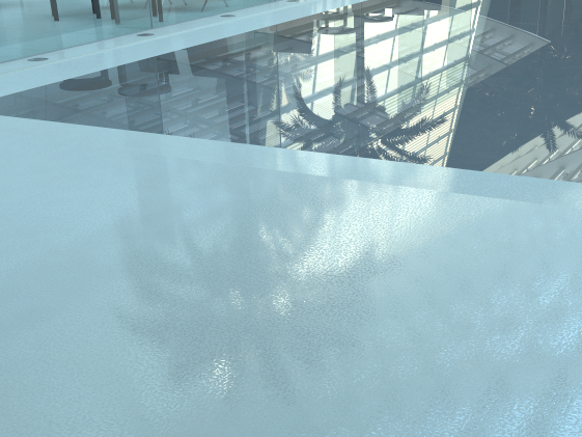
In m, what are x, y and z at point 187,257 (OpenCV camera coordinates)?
(-0.46, 0.18, 4.04)

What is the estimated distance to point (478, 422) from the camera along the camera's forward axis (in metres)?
2.65

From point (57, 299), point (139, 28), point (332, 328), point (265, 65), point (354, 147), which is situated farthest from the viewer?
point (139, 28)

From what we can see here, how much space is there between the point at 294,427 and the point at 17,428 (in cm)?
85

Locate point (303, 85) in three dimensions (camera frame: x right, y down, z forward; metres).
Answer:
(0.11, -1.09, 7.87)

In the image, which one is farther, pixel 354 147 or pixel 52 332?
pixel 354 147

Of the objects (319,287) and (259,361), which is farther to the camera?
(319,287)

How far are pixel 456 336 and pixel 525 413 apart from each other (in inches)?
21.8

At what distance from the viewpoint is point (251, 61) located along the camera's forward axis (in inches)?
356

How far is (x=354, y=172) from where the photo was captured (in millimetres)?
5309

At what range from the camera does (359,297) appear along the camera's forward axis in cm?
357

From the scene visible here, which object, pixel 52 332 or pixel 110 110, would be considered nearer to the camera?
pixel 52 332

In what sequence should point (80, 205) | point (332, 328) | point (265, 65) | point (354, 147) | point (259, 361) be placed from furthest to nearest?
point (265, 65) > point (354, 147) > point (80, 205) > point (332, 328) > point (259, 361)

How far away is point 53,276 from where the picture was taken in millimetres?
3884

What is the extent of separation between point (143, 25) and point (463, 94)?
4.81 meters

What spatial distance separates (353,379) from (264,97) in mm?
4790

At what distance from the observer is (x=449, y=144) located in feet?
19.4

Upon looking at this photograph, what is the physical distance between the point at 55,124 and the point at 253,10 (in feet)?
20.2

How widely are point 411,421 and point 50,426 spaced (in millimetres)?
1103

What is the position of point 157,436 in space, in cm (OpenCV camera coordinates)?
(-40, 65, 265)

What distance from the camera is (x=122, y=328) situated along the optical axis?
11.1 ft

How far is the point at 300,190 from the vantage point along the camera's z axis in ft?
16.2

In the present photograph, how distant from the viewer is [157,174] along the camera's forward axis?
5299 mm
